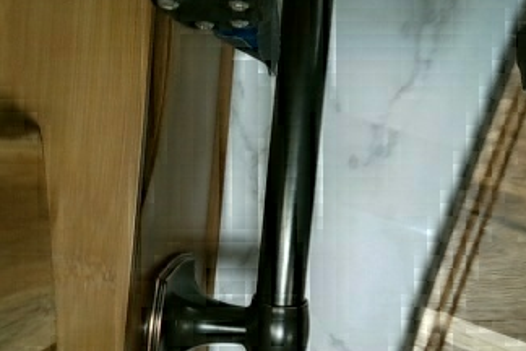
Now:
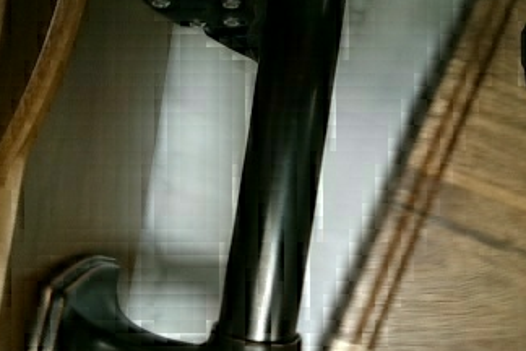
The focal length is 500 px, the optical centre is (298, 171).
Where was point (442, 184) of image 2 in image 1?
[499, 193]
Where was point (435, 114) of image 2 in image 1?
[492, 141]
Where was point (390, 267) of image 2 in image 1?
[462, 255]
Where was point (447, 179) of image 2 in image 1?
[503, 189]
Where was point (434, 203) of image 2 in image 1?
[494, 207]
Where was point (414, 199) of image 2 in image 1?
[478, 205]
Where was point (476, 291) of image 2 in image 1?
out of view
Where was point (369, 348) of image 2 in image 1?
[451, 314]
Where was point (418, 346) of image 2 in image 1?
[487, 312]
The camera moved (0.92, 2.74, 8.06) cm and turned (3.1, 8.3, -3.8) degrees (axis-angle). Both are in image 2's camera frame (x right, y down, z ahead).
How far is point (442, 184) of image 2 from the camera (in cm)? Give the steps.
In image 1: (499, 193)
Lens distortion: small
With the camera's turn undone = (499, 193) rotated by (-3.1, -8.3, 3.8) degrees = (417, 229)
Disparity in y = 229 - 184 = 45 px
Pixels from centre = 229 - 171 = 58 px
Depth = (focal length * move down - pixels from centre * move ahead) / disparity = (500 * 2.74 - 58 * 8.06) / 45 = (1370 - 467.48) / 45 = 902.52 / 45 = 20.1 cm
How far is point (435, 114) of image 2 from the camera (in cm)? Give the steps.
In image 1: (492, 141)
Lens distortion: small
With the camera's turn undone = (492, 141) rotated by (-3.1, -8.3, 3.8) degrees = (413, 179)
Disparity in y = 179 - 114 = 65 px
Pixels from centre = 179 - 171 = 8 px
Depth = (focal length * move down - pixels from centre * move ahead) / disparity = (500 * 2.74 - 8 * 8.06) / 65 = (1370 - 64.48) / 65 = 1305.52 / 65 = 20.1 cm
